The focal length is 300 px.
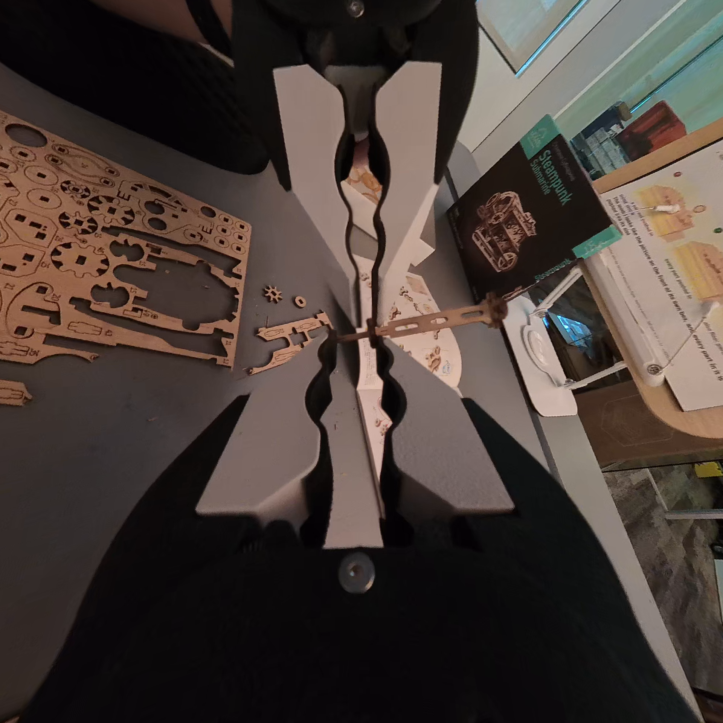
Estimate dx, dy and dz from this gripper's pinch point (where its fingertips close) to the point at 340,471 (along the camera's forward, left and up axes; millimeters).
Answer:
(63, 14, -92)

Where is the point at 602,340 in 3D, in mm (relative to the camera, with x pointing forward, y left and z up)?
(3068, -2436, 211)

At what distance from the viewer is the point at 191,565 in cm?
5.5

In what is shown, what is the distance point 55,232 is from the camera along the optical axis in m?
0.165

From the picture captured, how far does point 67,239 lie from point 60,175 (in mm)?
45

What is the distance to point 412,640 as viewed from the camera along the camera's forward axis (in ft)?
0.141

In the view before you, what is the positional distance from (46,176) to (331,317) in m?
0.192

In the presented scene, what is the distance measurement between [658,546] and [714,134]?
337.7 centimetres

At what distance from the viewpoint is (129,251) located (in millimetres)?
187

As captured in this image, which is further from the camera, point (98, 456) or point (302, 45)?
point (98, 456)

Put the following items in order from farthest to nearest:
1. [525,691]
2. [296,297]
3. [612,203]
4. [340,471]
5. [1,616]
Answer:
[612,203] → [296,297] → [340,471] → [1,616] → [525,691]

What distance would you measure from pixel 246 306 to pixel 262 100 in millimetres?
130

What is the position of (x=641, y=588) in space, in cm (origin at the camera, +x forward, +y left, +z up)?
(42.3, -39.0, -31.6)

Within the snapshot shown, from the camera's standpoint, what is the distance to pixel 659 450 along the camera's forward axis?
2023mm

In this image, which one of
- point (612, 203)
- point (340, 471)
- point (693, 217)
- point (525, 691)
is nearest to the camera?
point (525, 691)

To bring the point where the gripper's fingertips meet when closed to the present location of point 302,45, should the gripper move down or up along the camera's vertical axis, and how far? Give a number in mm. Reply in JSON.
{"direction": "up", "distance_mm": 108}

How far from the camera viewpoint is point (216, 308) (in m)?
0.206

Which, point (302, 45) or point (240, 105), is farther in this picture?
point (240, 105)

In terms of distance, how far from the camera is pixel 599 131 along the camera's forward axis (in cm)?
275.7

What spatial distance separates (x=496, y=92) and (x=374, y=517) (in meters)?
3.645

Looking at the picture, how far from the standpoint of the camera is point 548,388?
1.581 ft

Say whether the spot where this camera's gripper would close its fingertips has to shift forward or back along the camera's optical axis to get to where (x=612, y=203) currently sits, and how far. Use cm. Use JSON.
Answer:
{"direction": "forward", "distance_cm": 23.5}

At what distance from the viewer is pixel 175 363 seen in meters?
0.178

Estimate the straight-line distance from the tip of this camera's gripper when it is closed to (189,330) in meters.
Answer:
0.112

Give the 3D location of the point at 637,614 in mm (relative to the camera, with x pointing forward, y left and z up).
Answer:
(390, -354, -325)

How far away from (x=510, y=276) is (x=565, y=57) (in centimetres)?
349.2

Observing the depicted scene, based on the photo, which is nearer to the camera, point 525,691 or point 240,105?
point 525,691
